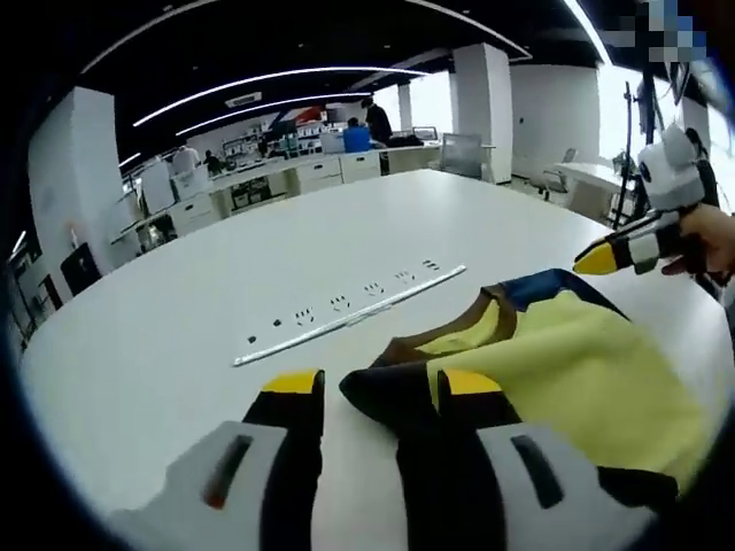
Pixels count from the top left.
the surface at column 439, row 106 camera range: 430cm
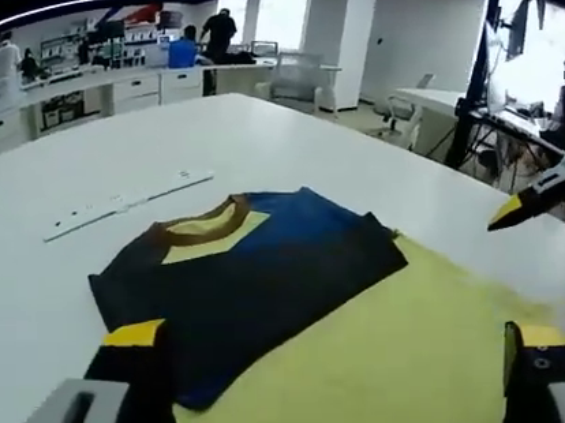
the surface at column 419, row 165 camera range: 57cm
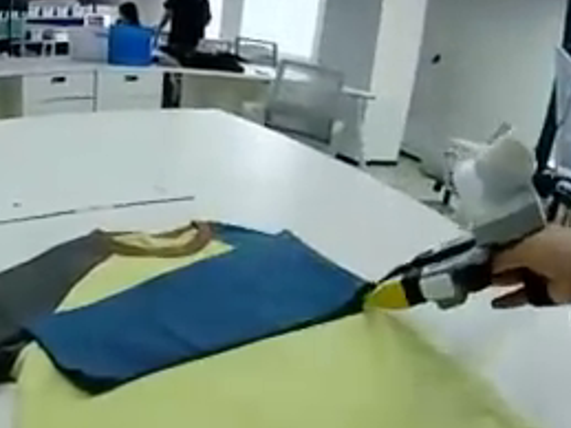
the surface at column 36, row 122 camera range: 91cm
